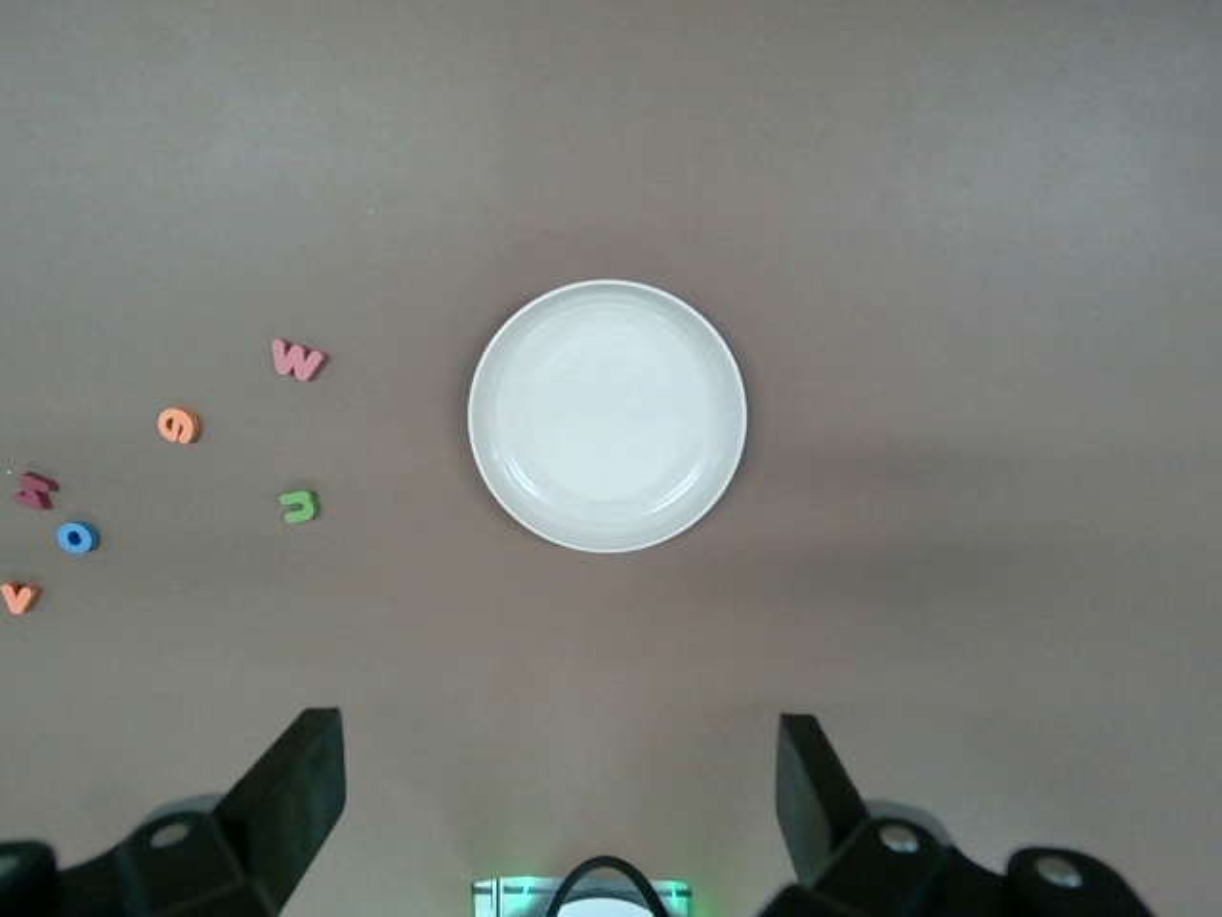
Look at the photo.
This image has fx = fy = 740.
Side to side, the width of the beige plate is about 7.9 in.
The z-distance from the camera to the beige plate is 21.5 in.
